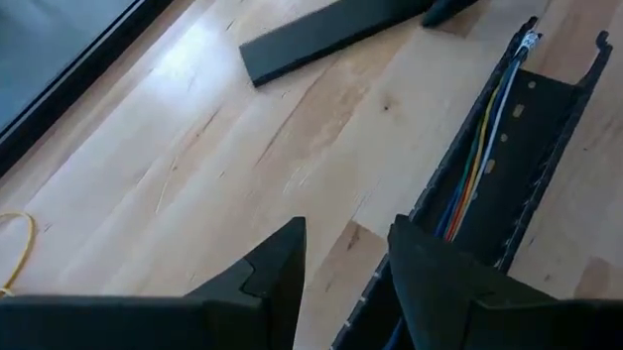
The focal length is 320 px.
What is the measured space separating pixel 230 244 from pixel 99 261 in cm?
11.3

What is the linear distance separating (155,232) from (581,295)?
289mm

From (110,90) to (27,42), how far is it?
15.1 cm

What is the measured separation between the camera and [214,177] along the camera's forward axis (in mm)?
265

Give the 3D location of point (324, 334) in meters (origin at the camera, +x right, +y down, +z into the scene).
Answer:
(0.008, 0.099, 0.197)

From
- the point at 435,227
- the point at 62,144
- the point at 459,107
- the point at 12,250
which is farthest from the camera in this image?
the point at 62,144

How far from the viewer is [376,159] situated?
240mm

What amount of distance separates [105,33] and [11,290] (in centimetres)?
26.8

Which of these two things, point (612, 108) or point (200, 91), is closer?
point (612, 108)

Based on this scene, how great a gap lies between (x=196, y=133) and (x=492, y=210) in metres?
0.243

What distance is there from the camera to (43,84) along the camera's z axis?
341 millimetres

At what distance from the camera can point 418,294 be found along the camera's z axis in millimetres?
81

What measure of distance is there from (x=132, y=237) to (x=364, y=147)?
0.199 meters

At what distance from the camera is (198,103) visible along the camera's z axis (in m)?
0.305

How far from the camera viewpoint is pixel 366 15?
296 mm

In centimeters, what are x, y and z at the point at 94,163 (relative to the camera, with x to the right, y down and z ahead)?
(-20.3, -1.1, 30.2)

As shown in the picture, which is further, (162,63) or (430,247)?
(162,63)

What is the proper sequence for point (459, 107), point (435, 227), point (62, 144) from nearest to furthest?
point (435, 227), point (459, 107), point (62, 144)

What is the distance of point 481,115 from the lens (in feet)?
0.732

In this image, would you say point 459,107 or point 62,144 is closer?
point 459,107

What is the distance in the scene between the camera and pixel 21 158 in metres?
0.327

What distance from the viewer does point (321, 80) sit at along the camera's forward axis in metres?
0.284

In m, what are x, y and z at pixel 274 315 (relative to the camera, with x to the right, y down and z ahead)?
(-0.007, 0.027, 0.062)
